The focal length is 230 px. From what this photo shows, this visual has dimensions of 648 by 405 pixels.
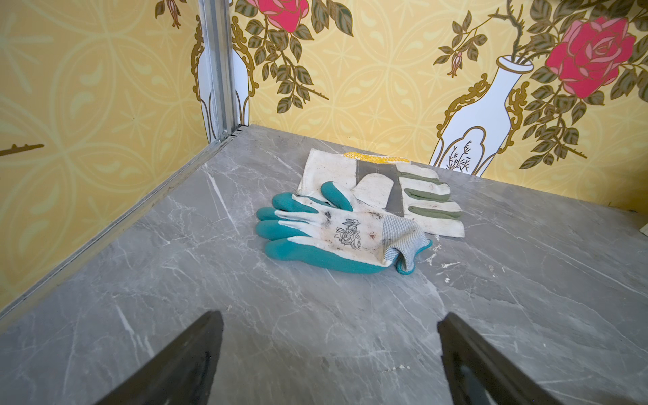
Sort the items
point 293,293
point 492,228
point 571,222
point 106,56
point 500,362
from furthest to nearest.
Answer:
point 571,222 > point 492,228 > point 106,56 > point 293,293 > point 500,362

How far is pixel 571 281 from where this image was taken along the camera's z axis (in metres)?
0.295

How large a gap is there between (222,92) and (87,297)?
395 mm

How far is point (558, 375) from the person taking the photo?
8.03 inches

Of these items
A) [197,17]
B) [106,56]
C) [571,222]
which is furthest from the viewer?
[571,222]

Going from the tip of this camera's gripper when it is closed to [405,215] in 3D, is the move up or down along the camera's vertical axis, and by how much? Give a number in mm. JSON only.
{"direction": "up", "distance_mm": 24}

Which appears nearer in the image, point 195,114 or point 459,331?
point 459,331

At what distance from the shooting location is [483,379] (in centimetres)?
6.8

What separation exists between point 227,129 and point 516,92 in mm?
594

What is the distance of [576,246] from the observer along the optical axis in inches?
13.93

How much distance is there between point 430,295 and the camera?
24.7 cm

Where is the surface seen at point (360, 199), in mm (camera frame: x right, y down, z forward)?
(52, 5, 333)

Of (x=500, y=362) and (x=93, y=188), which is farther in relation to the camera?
(x=93, y=188)

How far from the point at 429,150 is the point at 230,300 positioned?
18.70 inches

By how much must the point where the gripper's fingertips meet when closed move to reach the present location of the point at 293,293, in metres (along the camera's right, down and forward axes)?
(-0.032, 0.040, 0.130)

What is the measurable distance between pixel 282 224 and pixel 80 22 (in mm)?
278

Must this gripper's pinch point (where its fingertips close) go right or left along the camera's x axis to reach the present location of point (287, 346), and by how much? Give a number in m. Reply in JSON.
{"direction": "left", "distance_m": 0.032}

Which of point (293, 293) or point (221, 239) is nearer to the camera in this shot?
point (293, 293)

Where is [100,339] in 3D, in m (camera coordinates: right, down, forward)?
(-0.174, 0.103, 0.174)

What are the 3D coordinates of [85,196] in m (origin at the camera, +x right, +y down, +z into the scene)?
(-0.280, 0.000, 0.263)

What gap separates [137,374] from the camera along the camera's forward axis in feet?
0.213

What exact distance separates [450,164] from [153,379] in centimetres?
57.6

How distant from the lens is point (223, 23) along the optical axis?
41.2 cm

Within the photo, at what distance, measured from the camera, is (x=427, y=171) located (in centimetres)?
41.6

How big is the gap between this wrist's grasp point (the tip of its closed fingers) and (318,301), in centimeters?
13.6

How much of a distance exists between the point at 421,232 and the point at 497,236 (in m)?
0.156

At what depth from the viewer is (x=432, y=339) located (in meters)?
0.212
